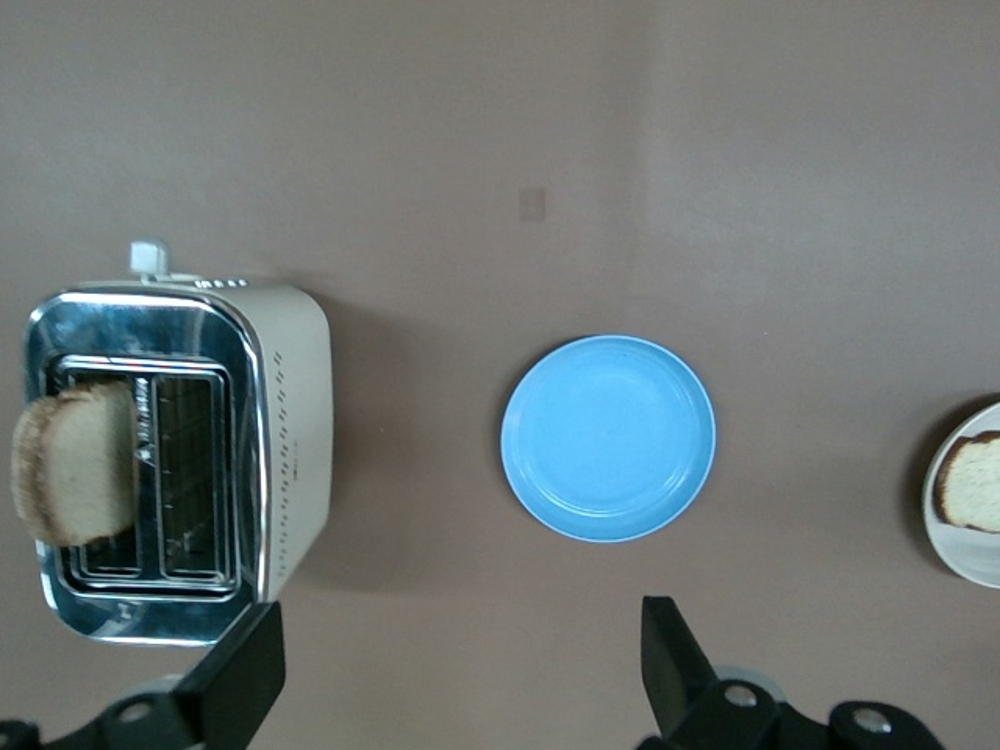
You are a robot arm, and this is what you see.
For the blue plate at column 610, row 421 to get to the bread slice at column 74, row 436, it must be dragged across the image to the left.
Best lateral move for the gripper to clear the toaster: right.
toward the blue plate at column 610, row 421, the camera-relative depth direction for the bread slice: farther
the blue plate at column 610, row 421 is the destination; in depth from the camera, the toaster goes farther
